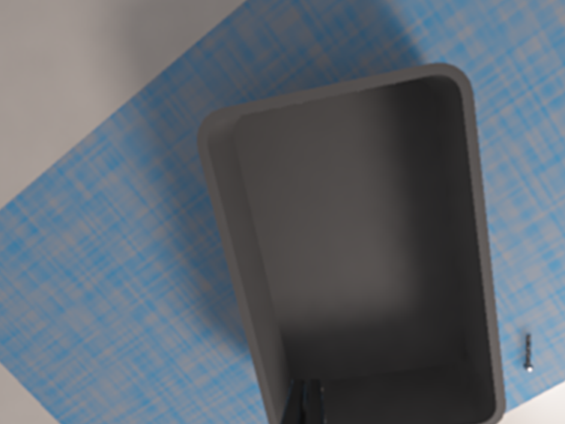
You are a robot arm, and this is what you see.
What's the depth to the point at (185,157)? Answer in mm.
281 mm.

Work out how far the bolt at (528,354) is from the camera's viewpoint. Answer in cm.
28.3 cm.

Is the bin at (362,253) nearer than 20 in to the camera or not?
Yes.

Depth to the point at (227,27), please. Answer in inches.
10.3 in.

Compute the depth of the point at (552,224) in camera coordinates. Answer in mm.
267 mm.

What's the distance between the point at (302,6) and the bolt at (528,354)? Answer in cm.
24.8 cm.

